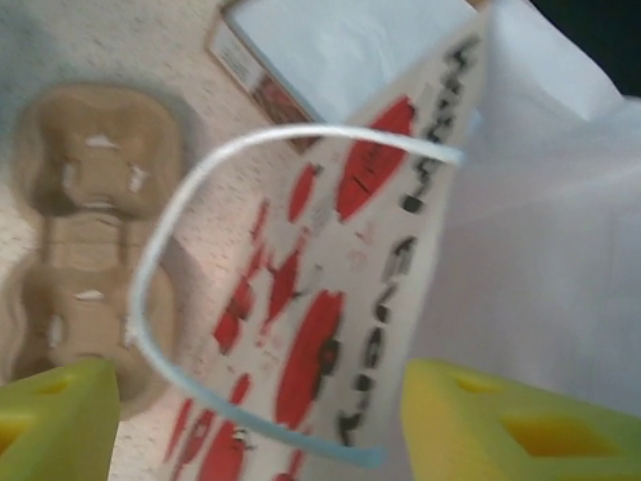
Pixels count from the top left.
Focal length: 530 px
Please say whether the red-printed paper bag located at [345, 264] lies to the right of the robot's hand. Yes.
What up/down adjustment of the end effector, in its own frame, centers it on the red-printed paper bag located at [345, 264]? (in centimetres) 4 cm down.
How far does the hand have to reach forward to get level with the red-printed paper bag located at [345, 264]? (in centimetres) Roughly 10 cm.
